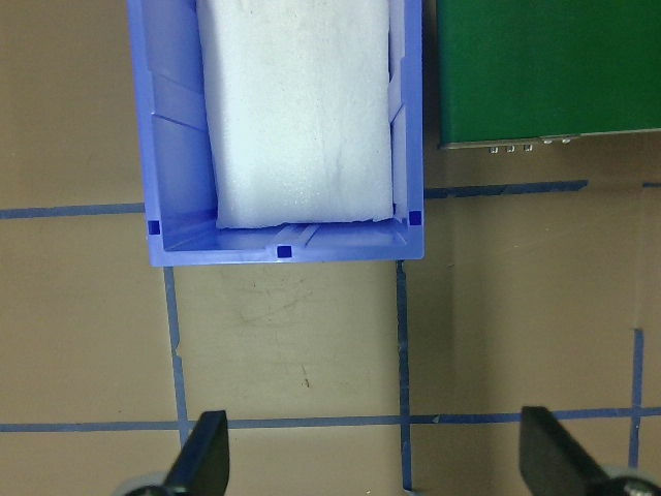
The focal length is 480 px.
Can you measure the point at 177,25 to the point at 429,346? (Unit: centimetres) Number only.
37.7
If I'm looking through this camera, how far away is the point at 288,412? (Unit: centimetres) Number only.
51.3
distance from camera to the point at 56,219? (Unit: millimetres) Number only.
493
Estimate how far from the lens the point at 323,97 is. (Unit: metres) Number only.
0.432
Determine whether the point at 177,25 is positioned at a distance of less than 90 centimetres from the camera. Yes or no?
Yes
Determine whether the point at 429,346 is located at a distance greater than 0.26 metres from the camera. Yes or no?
Yes
